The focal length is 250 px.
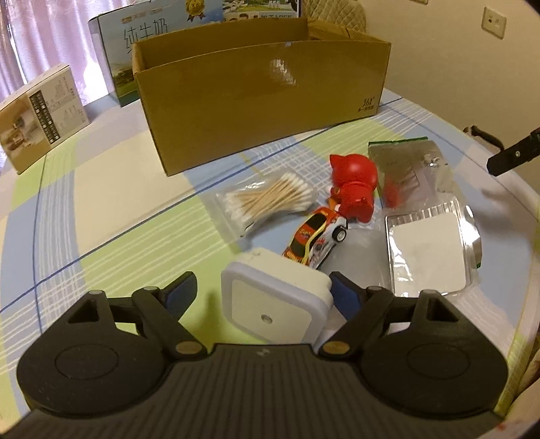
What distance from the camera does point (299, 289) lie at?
115 millimetres

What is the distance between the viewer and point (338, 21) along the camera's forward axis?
0.651 meters

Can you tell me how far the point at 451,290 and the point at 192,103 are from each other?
0.870ft

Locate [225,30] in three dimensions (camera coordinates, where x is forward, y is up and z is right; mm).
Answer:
(337, 310, -64)

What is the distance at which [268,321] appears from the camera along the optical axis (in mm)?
125

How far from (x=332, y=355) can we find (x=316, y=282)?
0.216ft

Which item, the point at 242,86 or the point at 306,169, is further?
the point at 306,169

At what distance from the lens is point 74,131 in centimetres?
35.5

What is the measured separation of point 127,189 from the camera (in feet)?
0.853

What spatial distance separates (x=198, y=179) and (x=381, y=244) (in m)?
0.198

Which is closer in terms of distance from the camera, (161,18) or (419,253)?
(419,253)

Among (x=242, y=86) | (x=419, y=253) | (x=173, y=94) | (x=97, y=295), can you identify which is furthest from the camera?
(x=242, y=86)

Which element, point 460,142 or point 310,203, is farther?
point 460,142

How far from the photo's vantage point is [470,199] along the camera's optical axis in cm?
23.8

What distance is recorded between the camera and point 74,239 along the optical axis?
0.216m

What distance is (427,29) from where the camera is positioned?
0.551 m

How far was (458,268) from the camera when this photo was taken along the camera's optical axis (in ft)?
0.415

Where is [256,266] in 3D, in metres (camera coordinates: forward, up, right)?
(0.125, -0.026, -0.004)

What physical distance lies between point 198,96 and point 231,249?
0.477 feet

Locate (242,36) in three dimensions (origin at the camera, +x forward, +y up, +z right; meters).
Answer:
(0.359, 0.309, -0.037)

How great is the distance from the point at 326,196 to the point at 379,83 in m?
0.214

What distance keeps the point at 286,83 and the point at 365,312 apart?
0.245m

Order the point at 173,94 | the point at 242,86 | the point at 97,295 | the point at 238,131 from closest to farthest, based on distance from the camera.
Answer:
the point at 97,295, the point at 173,94, the point at 242,86, the point at 238,131
